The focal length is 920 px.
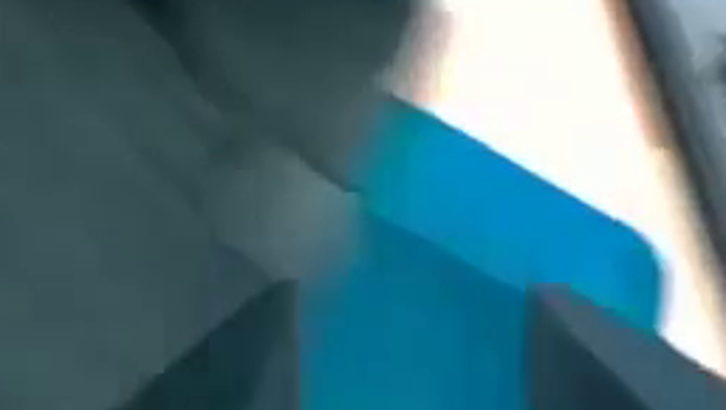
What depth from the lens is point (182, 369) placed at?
7.9cm

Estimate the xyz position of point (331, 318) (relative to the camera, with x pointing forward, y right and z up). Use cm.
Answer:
(38.4, -1.3, -4.7)

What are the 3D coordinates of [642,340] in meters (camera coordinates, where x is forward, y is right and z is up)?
(0.090, 0.027, -0.013)

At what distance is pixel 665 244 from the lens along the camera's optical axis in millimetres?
490

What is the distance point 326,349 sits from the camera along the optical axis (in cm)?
37.7

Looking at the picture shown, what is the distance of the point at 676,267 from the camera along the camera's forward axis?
486 millimetres

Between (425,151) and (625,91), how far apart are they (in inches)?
7.69

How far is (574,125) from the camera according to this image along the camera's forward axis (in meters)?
0.496

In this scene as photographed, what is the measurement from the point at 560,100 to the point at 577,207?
12.9 cm

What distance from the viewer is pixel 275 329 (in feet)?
0.292

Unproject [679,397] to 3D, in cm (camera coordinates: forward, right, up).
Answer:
(7.7, 2.6, -1.6)

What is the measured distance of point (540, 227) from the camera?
0.398 meters

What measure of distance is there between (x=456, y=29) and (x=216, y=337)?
0.417 m

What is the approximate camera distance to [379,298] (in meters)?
0.398

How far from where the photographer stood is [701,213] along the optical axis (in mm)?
510
